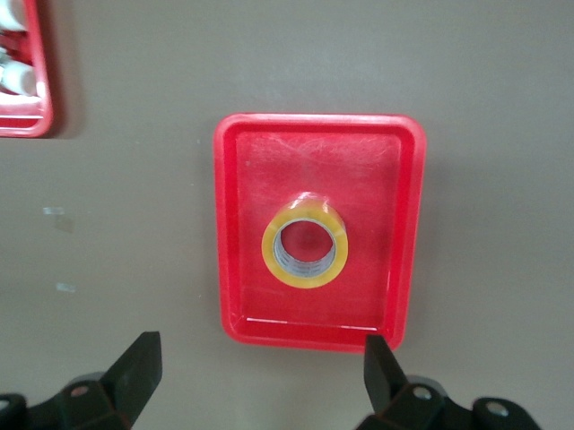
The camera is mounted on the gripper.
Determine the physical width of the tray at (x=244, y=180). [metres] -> From the image, the width of the tray at (x=244, y=180) is estimated at 0.266m.
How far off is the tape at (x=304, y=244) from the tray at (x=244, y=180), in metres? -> The tray at (x=244, y=180) and the tape at (x=304, y=244) are 0.124m apart.
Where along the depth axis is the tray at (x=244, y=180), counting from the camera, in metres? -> The camera is separated from the tray at (x=244, y=180) by 0.484m.
